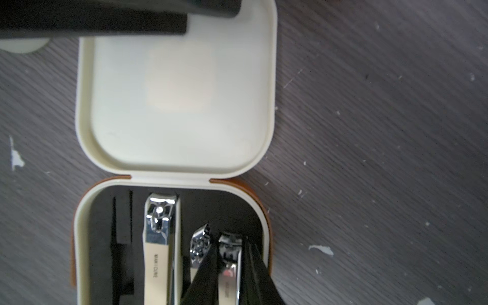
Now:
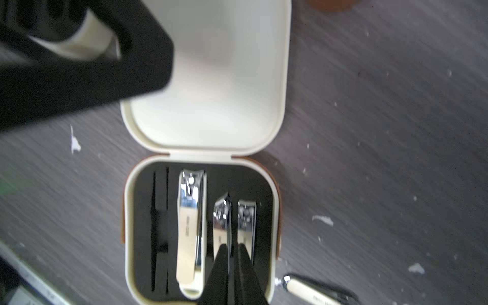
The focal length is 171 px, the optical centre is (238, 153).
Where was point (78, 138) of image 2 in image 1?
[21, 152]
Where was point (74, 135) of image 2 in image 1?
[14, 147]
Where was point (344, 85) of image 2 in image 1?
[349, 90]
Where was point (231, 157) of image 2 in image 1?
[209, 181]
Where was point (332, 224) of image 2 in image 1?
[331, 254]
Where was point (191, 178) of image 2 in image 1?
[159, 207]
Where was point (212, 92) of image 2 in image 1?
[187, 96]
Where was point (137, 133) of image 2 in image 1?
[93, 150]
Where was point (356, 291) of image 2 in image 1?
out of view
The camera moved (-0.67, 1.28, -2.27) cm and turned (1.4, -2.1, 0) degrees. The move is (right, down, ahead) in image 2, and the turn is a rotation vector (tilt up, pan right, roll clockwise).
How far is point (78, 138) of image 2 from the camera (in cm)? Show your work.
In image 1: (21, 152)
Lens distortion: small
Without the rotation = (21, 152) rotated by (-1.4, 2.1, 0) degrees = (37, 156)
Disparity in x = 37 − 78 = -41 px
Pixels from centre = 37 − 238 = -201 px
Depth = (focal length × move right − pixels from centre × move ahead) ÷ disparity = (171 × (-0.67) − (-201) × (-2.27)) ÷ (-41) = (-114.57 − 456.27) ÷ (-41) = -570.84 ÷ (-41) = 13.9 cm
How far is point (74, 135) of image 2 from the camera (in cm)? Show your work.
In image 1: (14, 147)
Lens distortion: small
Without the rotation = (14, 147) rotated by (-1.4, 2.1, 0) degrees = (30, 151)
Disparity in x = 30 − 74 = -44 px
Pixels from centre = 30 − 238 = -208 px
Depth = (focal length × move right − pixels from centre × move ahead) ÷ disparity = (171 × (-0.67) − (-208) × (-2.27)) ÷ (-44) = (-114.57 − 472.16) ÷ (-44) = -586.73 ÷ (-44) = 13.3 cm
